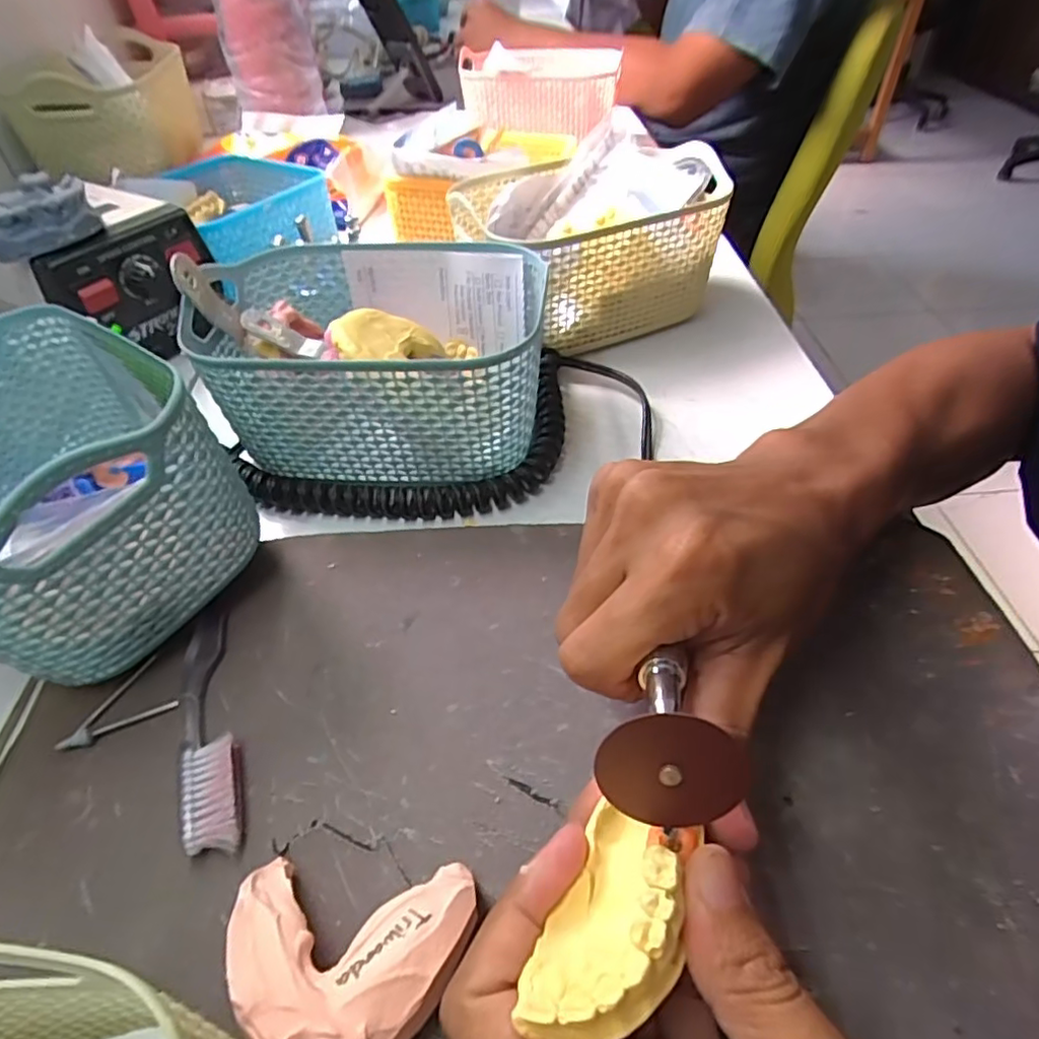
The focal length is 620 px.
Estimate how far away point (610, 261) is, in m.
0.368
